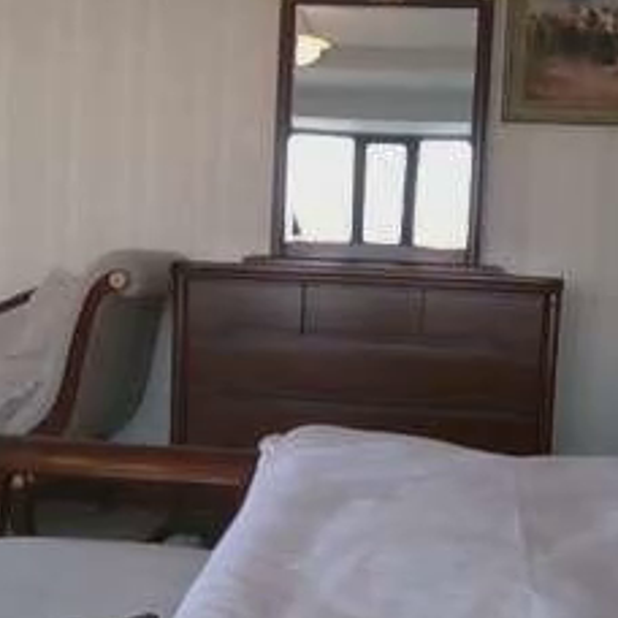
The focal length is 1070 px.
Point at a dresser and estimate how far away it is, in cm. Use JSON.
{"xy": [283, 342], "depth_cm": 312.0}
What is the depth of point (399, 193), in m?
3.491
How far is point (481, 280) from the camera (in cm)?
306.8
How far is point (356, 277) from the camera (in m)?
3.090
